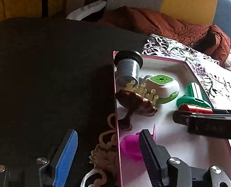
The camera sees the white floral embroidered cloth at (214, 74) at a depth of 392 millimeters.
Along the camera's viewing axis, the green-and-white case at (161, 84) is 221 millimeters out.
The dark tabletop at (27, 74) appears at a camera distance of 259 millimeters.
